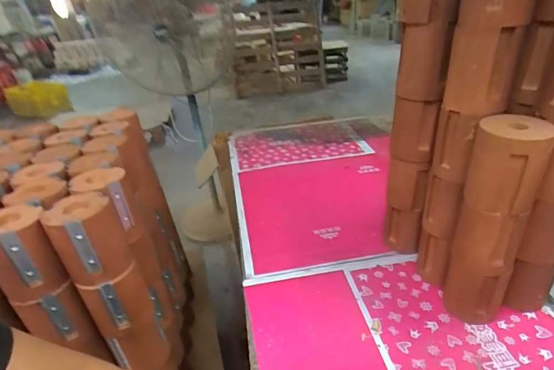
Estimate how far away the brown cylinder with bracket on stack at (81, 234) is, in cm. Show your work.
Edge pixels: (69, 196), (111, 281)
Real size ≈ 12.7 cm
Size in pixels = √((111 - 69)² + (281 - 196)²) = 95 px
Focal length ≈ 360 px
Distance from the camera = focal length × real size / size in pixels = 360 × 12.7 / 95 = 48.1 cm
